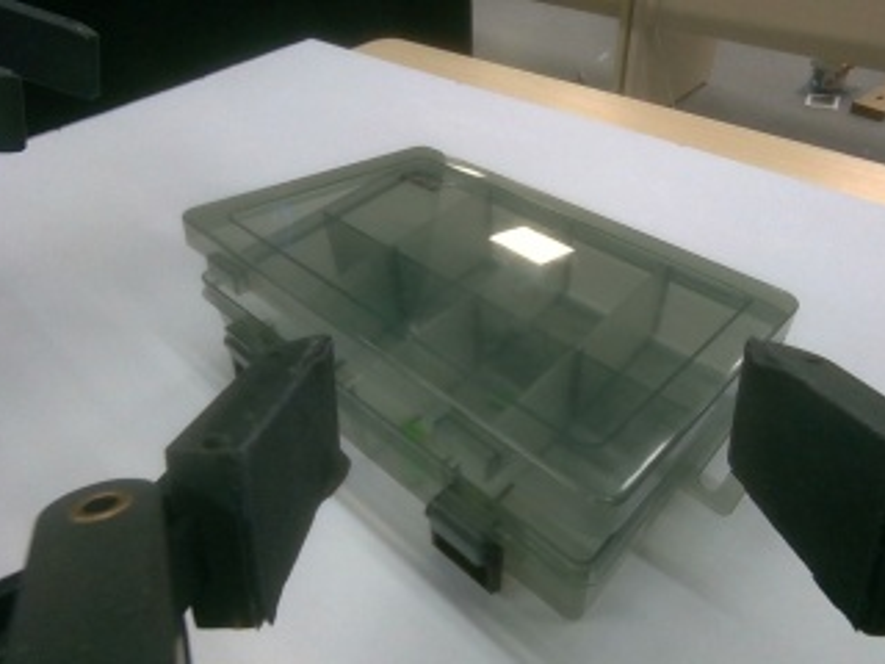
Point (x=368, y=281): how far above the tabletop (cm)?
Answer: approximately 3.3 centimetres
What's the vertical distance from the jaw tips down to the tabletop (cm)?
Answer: approximately 10.8 centimetres
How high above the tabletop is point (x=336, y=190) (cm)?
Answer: approximately 4.9 centimetres
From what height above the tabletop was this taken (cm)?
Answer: approximately 19.2 centimetres
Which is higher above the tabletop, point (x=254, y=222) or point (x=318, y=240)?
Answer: point (x=254, y=222)
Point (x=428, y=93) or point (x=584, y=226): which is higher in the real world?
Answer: point (x=584, y=226)
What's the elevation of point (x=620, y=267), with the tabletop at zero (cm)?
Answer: approximately 2.9 centimetres
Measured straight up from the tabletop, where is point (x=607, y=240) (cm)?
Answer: approximately 4.0 centimetres
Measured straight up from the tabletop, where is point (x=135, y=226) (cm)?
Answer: approximately 0.0 centimetres
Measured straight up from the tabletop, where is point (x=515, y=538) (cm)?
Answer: approximately 3.4 centimetres
